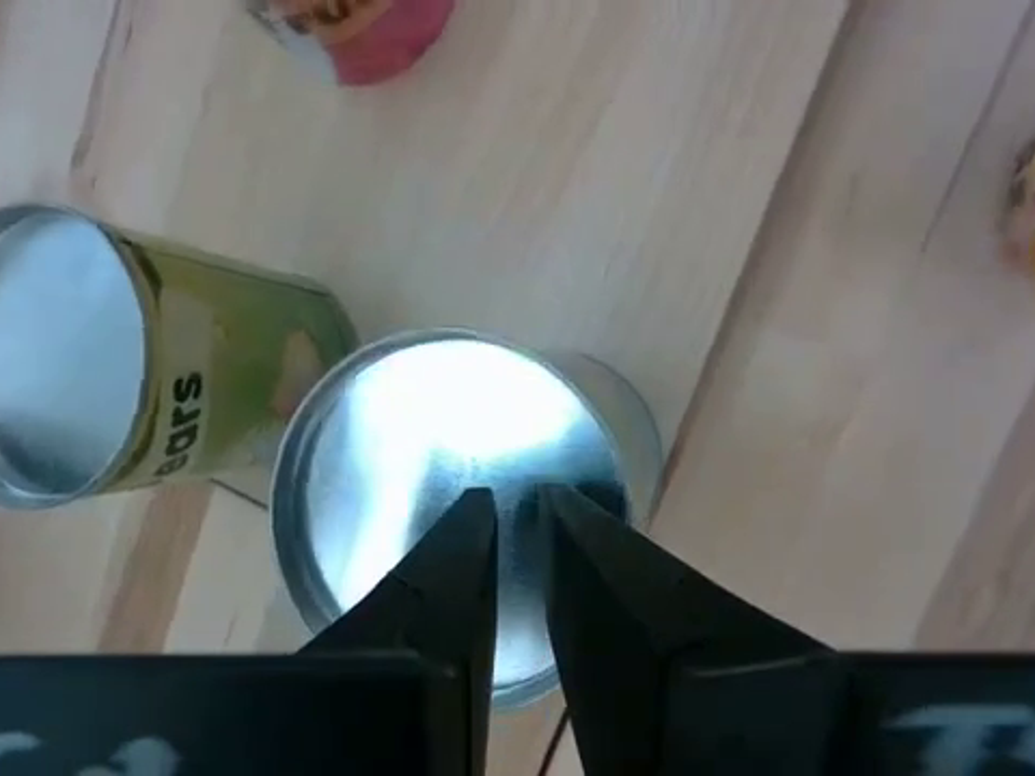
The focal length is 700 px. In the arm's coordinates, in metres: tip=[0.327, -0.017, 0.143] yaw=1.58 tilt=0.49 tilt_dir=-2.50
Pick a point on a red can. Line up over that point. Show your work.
Red can: pixel (367, 35)
Where the gripper would land: (604, 463)
Gap right in the image ~ -0.062 m
Gap up in the image ~ 0.132 m
Image right, in the arm's axes = (cos(yaw), sin(yaw)) = (cos(1.58), sin(1.58)) = (-0.009, 1.000)
Image up, in the arm's axes = (-sin(yaw), cos(yaw)) = (-1.000, -0.009)
Move = gap right * image right + gap up * image up = -0.062 * (-0.009, 1.000) + 0.132 * (-1.000, -0.009) = (-0.131, -0.063) m
Goal = tip + move = (0.327, -0.017) + (-0.131, -0.063) = (0.196, -0.080) m
Distance to move = sqrt((-0.131)**2 + (-0.063)**2) = 0.145 m
Lined up already (within 0.02 m)? 0.145 >= 0.02, so no
